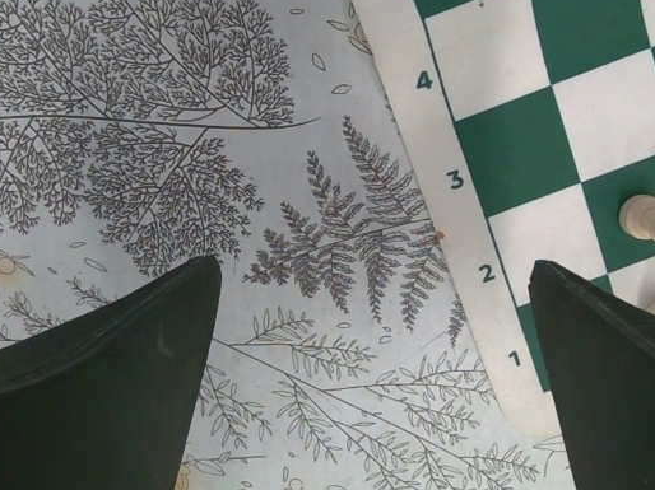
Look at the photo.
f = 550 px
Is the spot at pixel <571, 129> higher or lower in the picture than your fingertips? Higher.
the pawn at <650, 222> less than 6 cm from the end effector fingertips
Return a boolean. False
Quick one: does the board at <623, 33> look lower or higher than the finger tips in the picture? Higher.
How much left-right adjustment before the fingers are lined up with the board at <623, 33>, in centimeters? Right: 8.5 cm.
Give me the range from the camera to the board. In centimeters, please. Roughly 18.9 cm.
